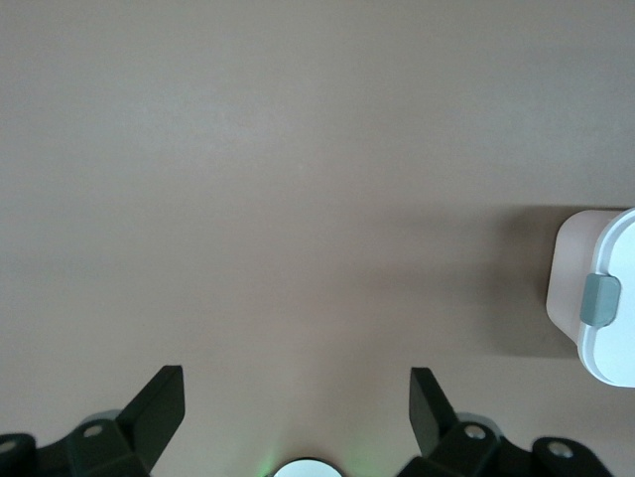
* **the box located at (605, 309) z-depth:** 47 centimetres.
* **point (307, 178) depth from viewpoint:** 61 centimetres.
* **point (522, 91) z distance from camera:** 57 centimetres.
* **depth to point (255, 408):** 69 centimetres.
